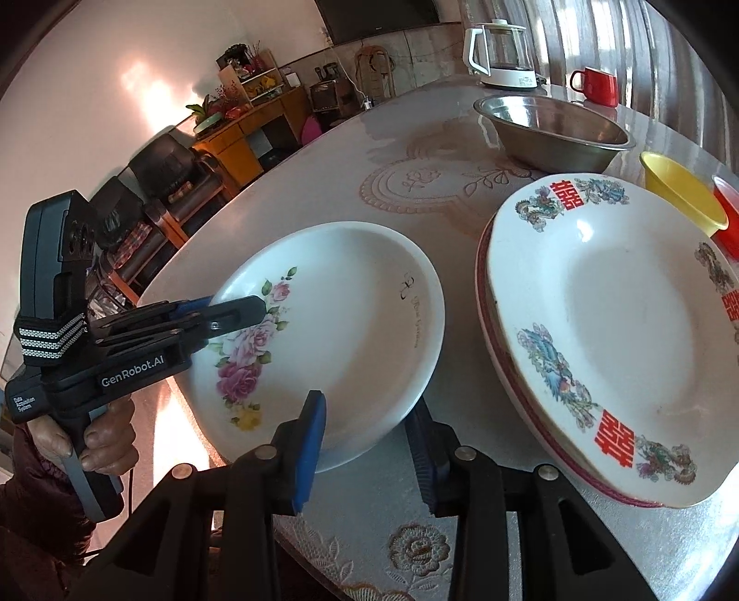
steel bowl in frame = true
